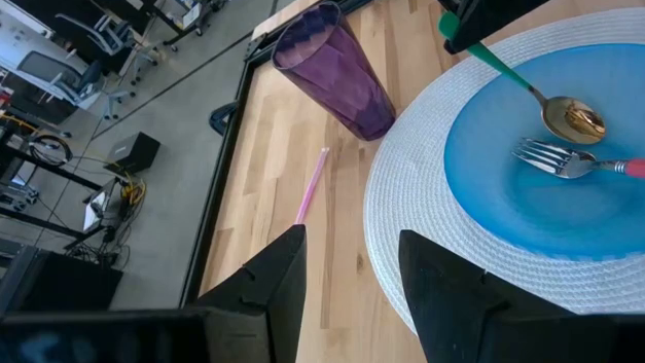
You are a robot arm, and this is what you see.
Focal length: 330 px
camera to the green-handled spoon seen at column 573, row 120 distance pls 0.9 feet
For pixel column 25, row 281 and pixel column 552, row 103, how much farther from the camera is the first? 6.1 feet
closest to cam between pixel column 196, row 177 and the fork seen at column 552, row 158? The fork seen at column 552, row 158
